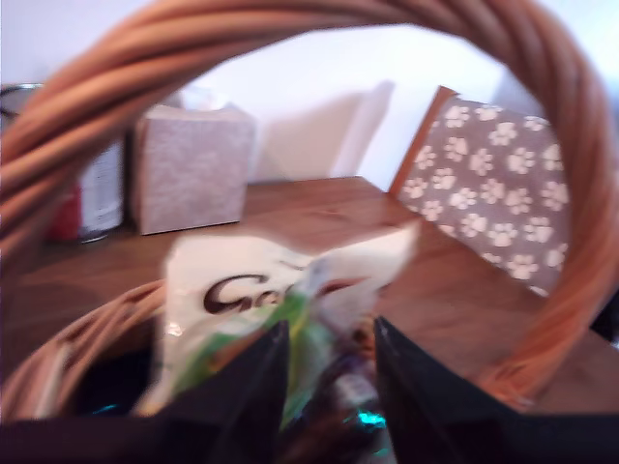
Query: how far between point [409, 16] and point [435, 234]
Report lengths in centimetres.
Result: The distance separating point [409, 16] and point [435, 234] is roughly 52.4 cm.
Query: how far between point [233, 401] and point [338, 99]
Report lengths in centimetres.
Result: The distance separating point [233, 401] and point [338, 99] is roughly 59.4 cm.
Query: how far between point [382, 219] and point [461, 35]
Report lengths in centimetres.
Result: The distance separating point [382, 219] and point [461, 35] is roughly 50.7 cm.
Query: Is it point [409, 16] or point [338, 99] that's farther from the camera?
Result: Of point [409, 16] and point [338, 99], the more distant from the viewpoint is point [338, 99].
